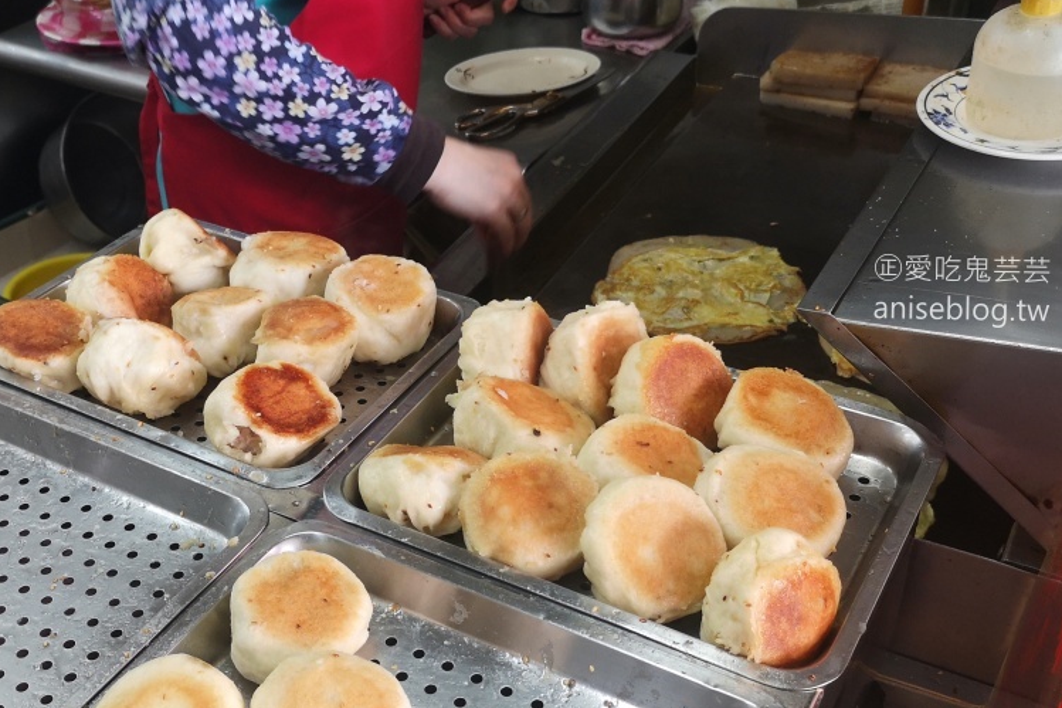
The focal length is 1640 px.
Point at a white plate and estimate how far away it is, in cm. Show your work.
Position in the image: (522, 71)
Edges: (444, 80), (600, 63)
Size in pixels = √((600 - 444)² + (80 - 63)²) = 157 px
Physical size ≈ 17.7 cm
Distance from the camera = focal length × physical size / size in pixels = 1640 × 17.7 / 157 = 184.9 cm
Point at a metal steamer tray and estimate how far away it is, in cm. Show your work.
Position in the image: (855, 556)
Edges: (323, 488), (902, 548)
Size in pixels = √((902 - 323)² + (548 - 488)²) = 582 px
Physical size ≈ 36.6 cm
Distance from the camera = focal length × physical size / size in pixels = 1640 × 36.6 / 582 = 103.1 cm
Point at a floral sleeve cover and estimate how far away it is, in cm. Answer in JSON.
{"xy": [258, 63], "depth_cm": 115.0}
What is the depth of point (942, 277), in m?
1.046
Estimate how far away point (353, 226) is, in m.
1.445
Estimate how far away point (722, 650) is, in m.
0.931
